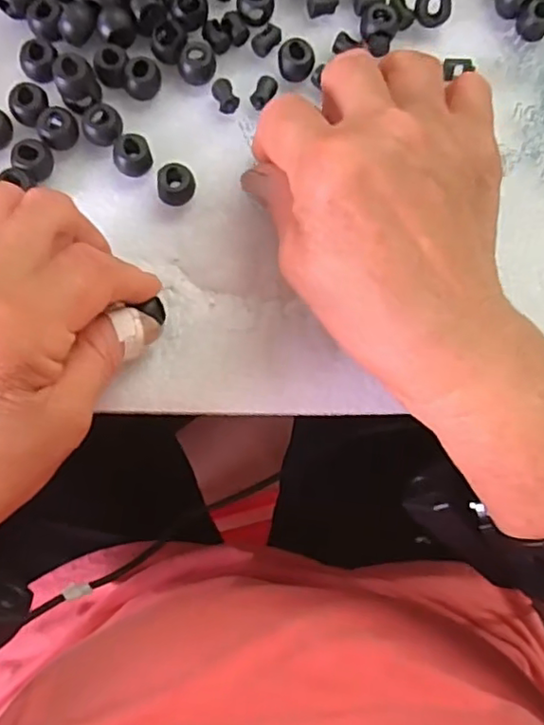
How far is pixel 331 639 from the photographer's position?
0.897 ft

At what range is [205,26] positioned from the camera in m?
0.299

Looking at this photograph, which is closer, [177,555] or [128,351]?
[128,351]

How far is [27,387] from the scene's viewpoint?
0.191 m

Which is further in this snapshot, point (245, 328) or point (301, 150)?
point (245, 328)

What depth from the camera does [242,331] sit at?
27.3 cm

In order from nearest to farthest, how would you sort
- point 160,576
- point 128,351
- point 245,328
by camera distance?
point 128,351 < point 245,328 < point 160,576

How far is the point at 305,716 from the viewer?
0.224 meters

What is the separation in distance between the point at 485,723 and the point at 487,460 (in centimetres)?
10.2

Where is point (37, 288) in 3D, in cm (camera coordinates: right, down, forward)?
(-7.6, -2.4, 19.8)

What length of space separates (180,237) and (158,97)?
70mm

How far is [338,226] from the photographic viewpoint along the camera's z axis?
20.4cm

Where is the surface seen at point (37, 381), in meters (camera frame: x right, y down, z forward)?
(-0.075, 0.006, 0.193)

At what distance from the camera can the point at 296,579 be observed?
36.4 cm

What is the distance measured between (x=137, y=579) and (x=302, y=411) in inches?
7.79

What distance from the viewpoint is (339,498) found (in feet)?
1.531

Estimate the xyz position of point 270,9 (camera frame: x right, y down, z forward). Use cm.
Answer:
(-0.1, -16.8, 30.6)

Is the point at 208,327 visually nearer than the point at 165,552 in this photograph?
Yes

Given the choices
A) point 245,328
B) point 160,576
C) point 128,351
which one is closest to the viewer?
point 128,351

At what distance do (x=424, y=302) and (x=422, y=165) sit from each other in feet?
0.148

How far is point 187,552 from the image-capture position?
0.400m

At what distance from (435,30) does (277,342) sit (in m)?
0.177

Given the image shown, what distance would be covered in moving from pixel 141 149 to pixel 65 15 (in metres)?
0.073
